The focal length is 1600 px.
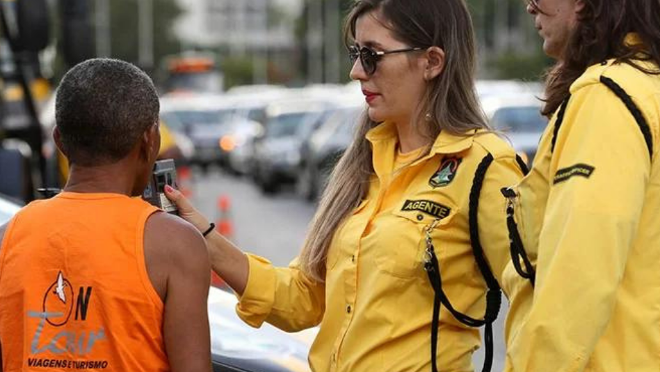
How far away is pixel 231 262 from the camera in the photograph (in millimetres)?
3610

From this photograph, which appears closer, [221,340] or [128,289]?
[128,289]

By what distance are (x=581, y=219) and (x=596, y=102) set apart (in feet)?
0.71

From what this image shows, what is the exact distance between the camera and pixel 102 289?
2.84 m

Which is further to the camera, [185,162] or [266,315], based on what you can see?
[185,162]

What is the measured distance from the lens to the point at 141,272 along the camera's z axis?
9.35 ft

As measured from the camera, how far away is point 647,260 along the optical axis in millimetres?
2764

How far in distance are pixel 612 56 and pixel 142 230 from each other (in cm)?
89

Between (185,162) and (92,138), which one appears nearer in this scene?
(92,138)

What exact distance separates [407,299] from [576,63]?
25.7 inches

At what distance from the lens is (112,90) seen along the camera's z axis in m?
2.94

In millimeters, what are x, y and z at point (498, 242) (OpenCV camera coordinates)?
(344, 114, 3267)

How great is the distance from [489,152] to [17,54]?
10.6 m

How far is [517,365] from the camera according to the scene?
2741 mm

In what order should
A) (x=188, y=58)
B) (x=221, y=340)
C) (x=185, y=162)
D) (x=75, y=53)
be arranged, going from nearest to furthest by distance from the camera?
(x=221, y=340)
(x=75, y=53)
(x=185, y=162)
(x=188, y=58)

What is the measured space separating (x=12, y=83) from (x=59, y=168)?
102cm

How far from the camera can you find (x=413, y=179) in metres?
3.42

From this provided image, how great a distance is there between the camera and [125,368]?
2866 mm

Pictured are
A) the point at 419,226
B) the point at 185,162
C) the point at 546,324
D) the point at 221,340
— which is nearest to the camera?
the point at 546,324

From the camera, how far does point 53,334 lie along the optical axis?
2.87 meters

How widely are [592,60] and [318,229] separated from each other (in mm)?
891

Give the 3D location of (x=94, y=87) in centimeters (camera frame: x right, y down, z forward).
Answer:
(-43, -18, 294)

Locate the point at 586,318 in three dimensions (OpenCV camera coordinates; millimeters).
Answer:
(426, 219, 2672)
